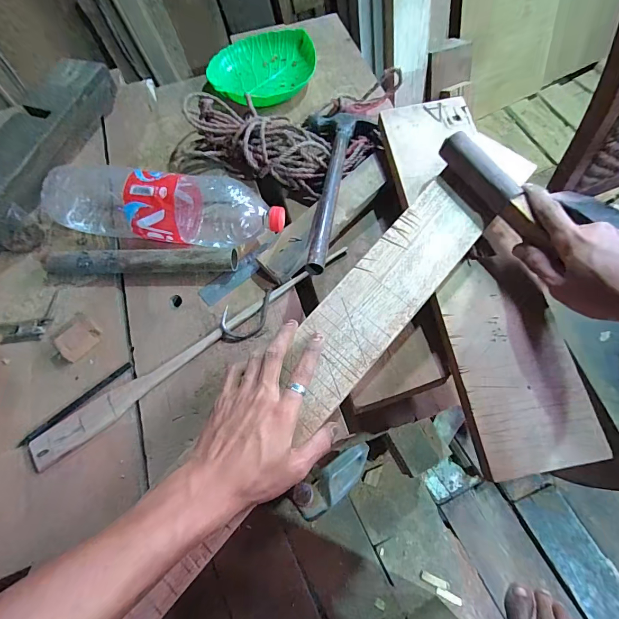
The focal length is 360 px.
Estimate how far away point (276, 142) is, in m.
0.506
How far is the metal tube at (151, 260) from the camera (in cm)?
47.3
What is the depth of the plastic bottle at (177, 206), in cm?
48.5
